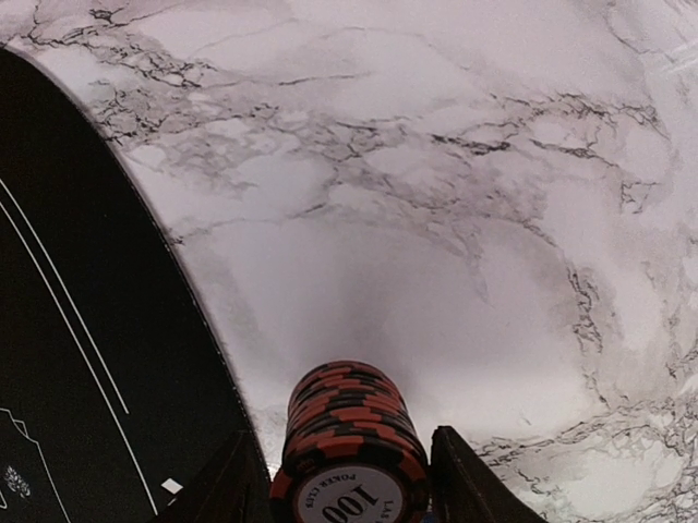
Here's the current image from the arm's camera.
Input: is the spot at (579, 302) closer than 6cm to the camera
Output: no
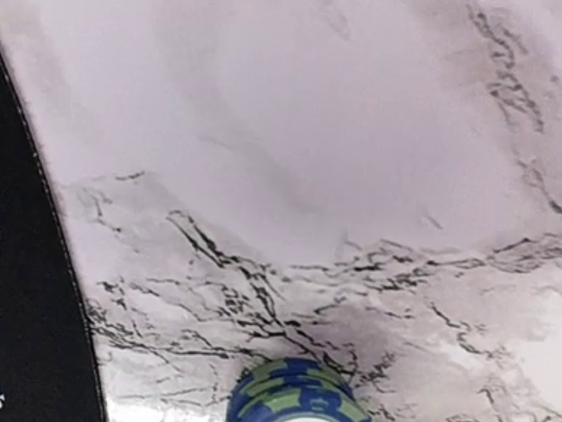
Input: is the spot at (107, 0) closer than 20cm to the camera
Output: yes
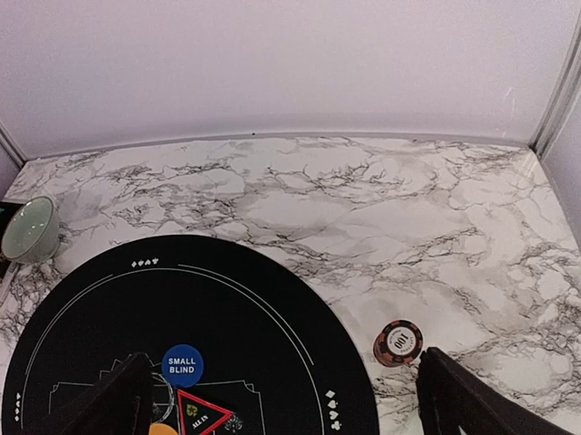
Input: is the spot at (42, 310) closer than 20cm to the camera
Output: no
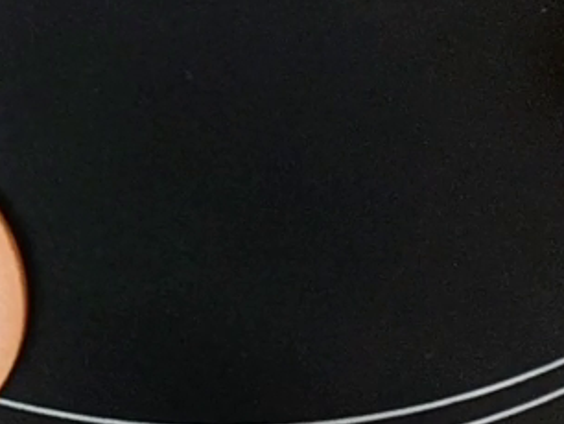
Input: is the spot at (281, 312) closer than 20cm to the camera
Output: yes
